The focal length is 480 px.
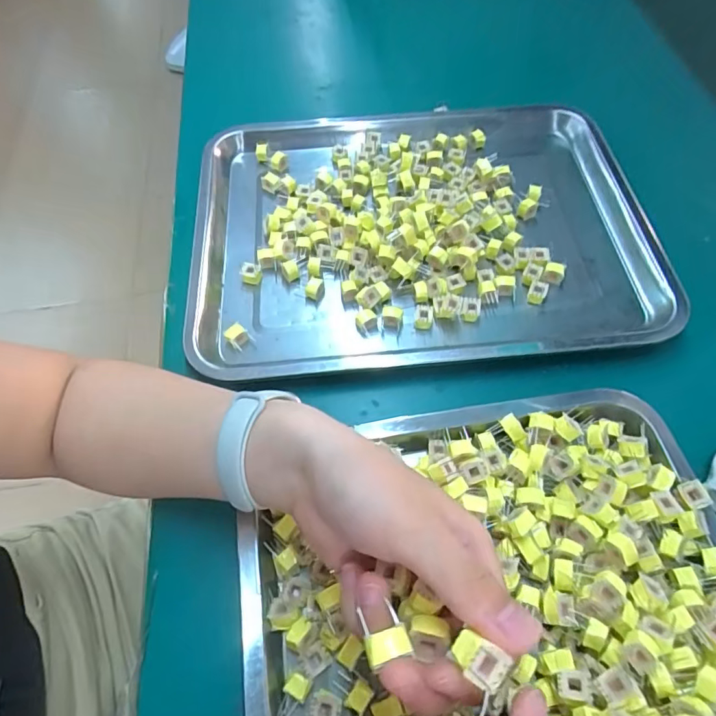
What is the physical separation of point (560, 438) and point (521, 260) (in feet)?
0.533

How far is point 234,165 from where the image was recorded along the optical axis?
487mm

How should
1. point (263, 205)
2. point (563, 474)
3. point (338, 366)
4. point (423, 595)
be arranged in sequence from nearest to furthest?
1. point (423, 595)
2. point (563, 474)
3. point (338, 366)
4. point (263, 205)

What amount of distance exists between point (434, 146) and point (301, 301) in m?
0.212

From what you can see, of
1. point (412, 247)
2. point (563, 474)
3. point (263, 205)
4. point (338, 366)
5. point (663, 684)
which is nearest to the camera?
point (663, 684)

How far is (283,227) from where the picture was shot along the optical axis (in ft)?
1.412

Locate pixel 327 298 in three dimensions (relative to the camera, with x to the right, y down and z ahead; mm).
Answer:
(-26, -52, 417)

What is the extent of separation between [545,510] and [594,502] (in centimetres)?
3.1

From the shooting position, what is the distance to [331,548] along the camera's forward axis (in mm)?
228

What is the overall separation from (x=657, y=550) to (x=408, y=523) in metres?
0.194

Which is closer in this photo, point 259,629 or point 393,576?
point 393,576

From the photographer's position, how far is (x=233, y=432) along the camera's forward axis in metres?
0.256

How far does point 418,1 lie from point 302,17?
191 millimetres

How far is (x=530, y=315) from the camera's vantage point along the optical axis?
399 millimetres

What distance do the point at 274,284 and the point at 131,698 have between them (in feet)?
0.993

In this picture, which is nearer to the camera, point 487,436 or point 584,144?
point 487,436

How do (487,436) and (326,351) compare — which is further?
(326,351)

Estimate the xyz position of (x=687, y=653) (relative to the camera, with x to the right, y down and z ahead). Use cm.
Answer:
(17.1, 15.3, 25.0)

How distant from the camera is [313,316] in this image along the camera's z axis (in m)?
0.405

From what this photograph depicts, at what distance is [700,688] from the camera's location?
0.780 ft

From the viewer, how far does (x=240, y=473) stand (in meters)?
0.256

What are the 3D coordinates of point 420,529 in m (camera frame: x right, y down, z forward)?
(0.024, 0.067, 0.188)

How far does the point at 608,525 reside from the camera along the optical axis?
0.292m
